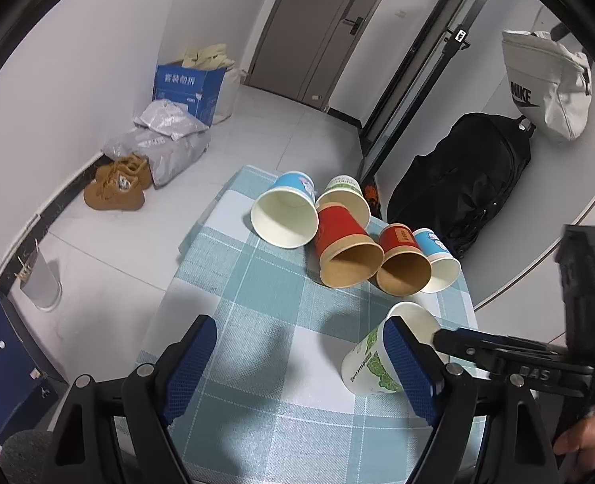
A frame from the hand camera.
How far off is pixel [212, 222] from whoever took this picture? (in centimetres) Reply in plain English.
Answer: In camera coordinates, pixel [212, 222] has a depth of 25.6 cm.
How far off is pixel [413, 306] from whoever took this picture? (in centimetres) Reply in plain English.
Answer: In camera coordinates, pixel [413, 306] has a depth of 17.3 cm.
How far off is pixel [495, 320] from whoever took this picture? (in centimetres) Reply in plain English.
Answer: In camera coordinates, pixel [495, 320] has a depth of 47.3 cm.
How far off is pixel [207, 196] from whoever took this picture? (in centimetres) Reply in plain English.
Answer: In camera coordinates, pixel [207, 196] has a depth of 87.6 cm.
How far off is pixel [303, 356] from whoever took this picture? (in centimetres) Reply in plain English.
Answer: In camera coordinates, pixel [303, 356] has a depth of 19.8 cm.
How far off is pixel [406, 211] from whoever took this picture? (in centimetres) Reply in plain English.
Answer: In camera coordinates, pixel [406, 211] has a depth of 59.3 cm.
